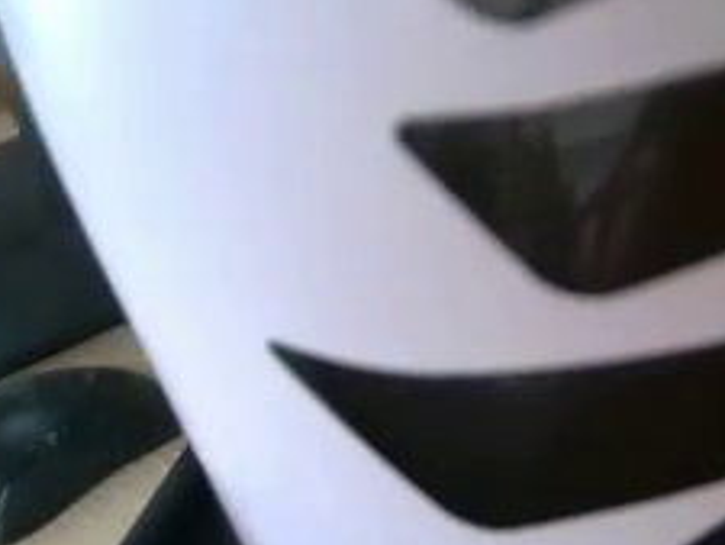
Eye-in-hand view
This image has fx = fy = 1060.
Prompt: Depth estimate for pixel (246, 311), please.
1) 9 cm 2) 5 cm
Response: 2) 5 cm

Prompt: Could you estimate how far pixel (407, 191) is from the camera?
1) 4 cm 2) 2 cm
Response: 1) 4 cm

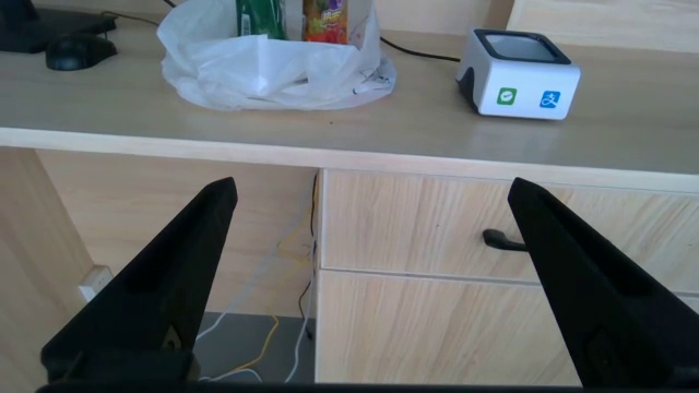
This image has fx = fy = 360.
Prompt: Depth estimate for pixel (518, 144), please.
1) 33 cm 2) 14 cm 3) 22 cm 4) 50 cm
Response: 1) 33 cm

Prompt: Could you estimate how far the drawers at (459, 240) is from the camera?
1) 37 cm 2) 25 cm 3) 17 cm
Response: 1) 37 cm

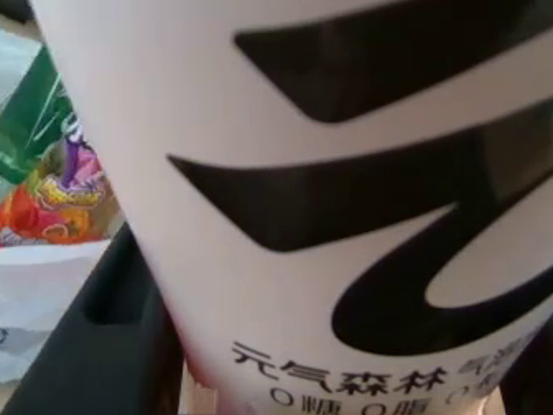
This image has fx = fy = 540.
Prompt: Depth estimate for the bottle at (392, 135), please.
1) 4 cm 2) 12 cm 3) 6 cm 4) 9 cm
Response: 1) 4 cm

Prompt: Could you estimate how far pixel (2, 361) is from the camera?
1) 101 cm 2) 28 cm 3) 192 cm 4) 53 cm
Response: 2) 28 cm

